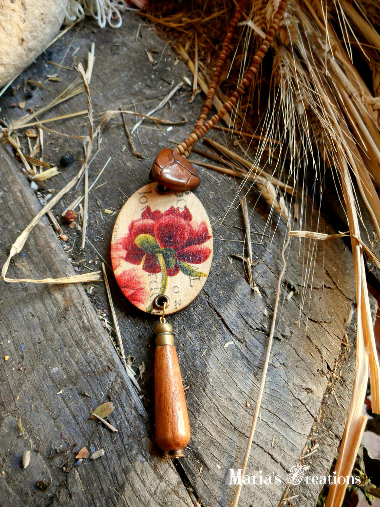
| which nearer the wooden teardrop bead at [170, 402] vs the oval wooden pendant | wooden teardrop bead |
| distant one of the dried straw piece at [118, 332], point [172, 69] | point [172, 69] |
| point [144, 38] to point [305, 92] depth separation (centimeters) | 3.7 |
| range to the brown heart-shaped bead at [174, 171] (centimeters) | 18.1 |
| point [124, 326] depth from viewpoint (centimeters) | 17.1 |
